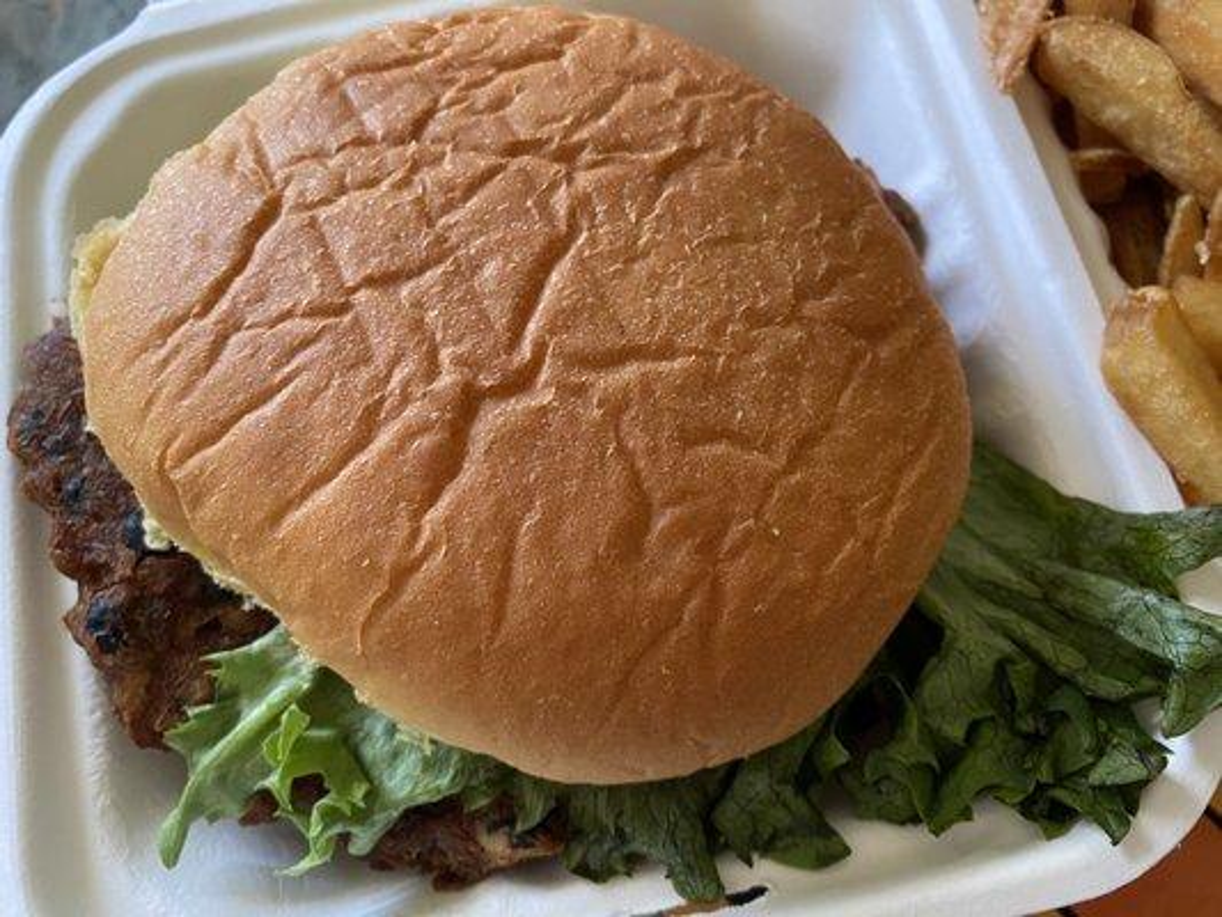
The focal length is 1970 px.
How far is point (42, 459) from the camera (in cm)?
28.1
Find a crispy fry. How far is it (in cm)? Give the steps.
Position in the image: (1168, 386)
Opposite edges: (1129, 294), (1216, 500)
Apparent span = sqrt((1216 - 1129)**2 + (500 - 294)**2) = 224 px
Physical span ~ 3.2 cm
Distance from the camera = focal length * physical span / apparent span = 1970 * 3.2 / 224 = 28.1 cm
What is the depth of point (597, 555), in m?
0.24
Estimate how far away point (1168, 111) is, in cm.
29.5
